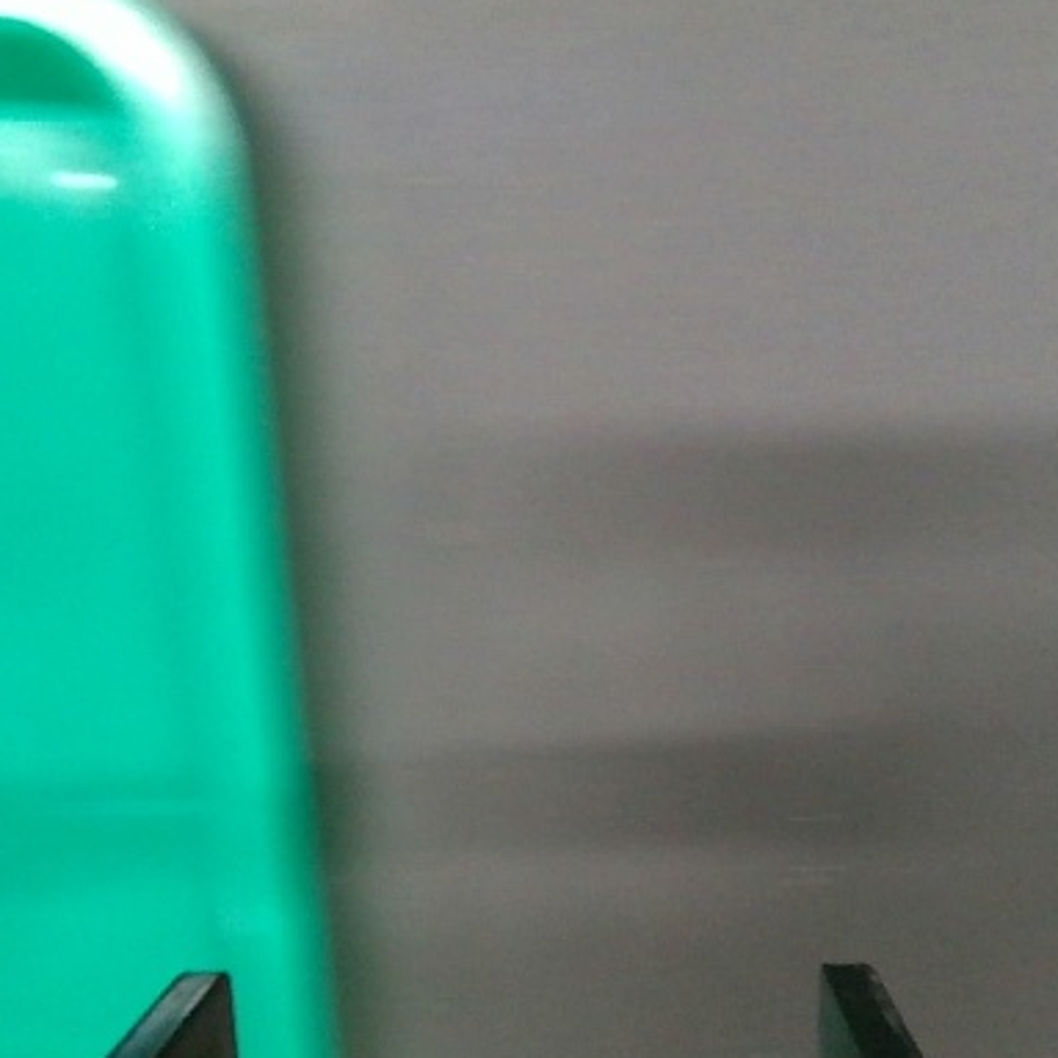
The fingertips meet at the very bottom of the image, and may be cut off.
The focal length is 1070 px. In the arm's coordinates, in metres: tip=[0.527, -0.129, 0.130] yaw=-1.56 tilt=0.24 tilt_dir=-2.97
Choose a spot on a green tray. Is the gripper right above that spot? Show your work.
Green tray: at (12, 788)
Spot straight below the gripper: (541, 710)
Error right in the image: about -0.147 m
Error up in the image: about -0.018 m
Image right, in the arm's axes = (cos(yaw), sin(yaw)) = (cos(-1.56), sin(-1.56)) = (0.011, -1.000)
Image up, in the arm's axes = (-sin(yaw), cos(yaw)) = (1.000, 0.011)
Move = error right * image right + error up * image up = -0.147 * (0.011, -1.000) + (-0.018) * (1.000, 0.011) = (-0.020, 0.147) m
Goal = tip + move = (0.527, -0.129) + (-0.020, 0.147) = (0.507, 0.018) m
Length of the move = sqrt((-0.020)^2 + 0.147^2) = 0.148 m
Lined up (within 0.02 m)? 0.148 >= 0.02, so no
